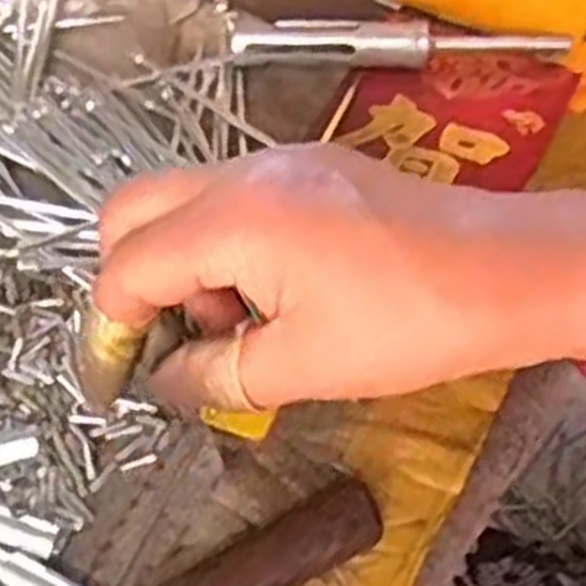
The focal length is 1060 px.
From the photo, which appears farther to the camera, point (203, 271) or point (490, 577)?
point (490, 577)

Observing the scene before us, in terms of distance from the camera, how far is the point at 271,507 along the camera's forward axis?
0.341 metres

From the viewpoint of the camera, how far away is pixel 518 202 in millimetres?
317

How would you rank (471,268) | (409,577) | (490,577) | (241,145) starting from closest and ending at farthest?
(471,268), (409,577), (241,145), (490,577)

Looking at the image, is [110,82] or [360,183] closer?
[360,183]

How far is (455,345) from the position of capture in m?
0.301

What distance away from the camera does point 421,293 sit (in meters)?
0.294

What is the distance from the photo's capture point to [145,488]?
340 mm

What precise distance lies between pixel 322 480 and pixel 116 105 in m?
0.174

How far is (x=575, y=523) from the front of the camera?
970mm

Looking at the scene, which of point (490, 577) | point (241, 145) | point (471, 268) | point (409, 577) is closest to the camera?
point (471, 268)

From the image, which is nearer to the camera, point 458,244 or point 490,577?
point 458,244

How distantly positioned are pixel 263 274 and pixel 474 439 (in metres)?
0.107

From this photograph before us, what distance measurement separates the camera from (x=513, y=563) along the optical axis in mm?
492

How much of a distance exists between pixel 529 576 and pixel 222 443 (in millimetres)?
208

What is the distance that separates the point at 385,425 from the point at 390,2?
206 millimetres

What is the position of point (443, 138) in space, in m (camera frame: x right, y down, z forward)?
(0.060, -0.061, 0.427)

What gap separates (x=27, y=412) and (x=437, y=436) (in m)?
0.138

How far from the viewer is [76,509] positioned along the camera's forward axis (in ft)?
1.102

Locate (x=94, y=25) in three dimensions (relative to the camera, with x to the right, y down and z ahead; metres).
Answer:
(-0.085, -0.114, 0.454)

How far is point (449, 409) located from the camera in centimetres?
36.2

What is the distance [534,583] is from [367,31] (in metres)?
0.258

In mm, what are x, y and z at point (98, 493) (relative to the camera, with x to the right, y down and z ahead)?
(-64, 66, 341)
